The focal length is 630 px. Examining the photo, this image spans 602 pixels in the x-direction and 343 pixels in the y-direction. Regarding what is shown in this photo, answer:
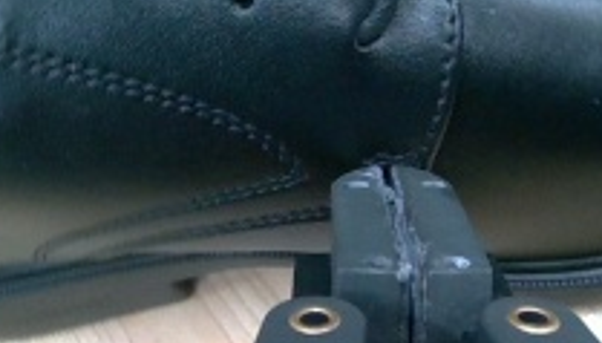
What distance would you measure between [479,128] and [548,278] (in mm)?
49

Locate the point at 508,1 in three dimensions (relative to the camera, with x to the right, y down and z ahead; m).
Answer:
(0.033, -0.027, 0.097)

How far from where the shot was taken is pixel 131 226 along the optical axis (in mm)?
115

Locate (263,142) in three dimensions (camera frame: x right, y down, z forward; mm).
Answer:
(-6, -5, 101)

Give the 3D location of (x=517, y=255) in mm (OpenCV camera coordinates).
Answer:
(46, 18, 130)

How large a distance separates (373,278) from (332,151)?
0.107ft

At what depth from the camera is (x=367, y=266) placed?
3.01 inches

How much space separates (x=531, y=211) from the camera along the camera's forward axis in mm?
116

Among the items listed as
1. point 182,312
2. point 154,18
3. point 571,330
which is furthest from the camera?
point 182,312

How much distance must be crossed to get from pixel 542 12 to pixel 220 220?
6.6 centimetres

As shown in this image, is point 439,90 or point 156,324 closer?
point 439,90

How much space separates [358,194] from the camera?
0.09 m

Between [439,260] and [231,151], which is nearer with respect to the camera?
[439,260]

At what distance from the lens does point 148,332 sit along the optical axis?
0.17 metres

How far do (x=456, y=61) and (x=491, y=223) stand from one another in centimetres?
3.8

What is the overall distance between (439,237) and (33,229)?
0.07 metres

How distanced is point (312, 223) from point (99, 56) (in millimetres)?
49

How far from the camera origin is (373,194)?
93 mm

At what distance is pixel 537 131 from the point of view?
101 millimetres

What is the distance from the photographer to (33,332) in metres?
0.17

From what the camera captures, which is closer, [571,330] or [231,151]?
[571,330]

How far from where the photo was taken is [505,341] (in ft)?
0.22

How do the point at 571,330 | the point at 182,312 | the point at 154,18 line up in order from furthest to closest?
1. the point at 182,312
2. the point at 154,18
3. the point at 571,330
